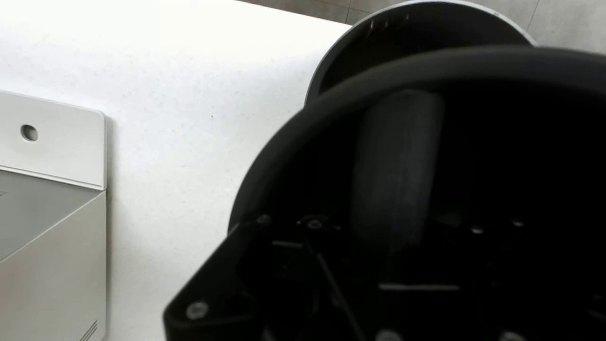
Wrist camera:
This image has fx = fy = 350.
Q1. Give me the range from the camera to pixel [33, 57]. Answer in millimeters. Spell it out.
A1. four hundred millimetres

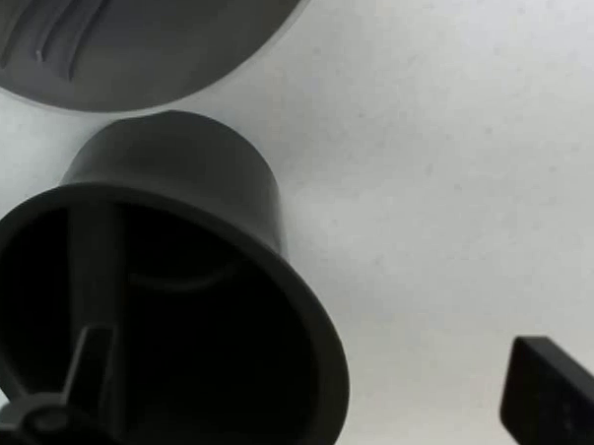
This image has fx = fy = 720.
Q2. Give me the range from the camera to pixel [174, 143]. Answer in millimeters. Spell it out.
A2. three hundred forty-eight millimetres

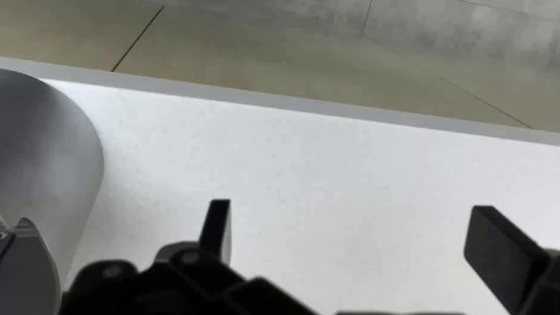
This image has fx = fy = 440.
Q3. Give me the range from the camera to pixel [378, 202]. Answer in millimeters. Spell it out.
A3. four hundred thirty millimetres

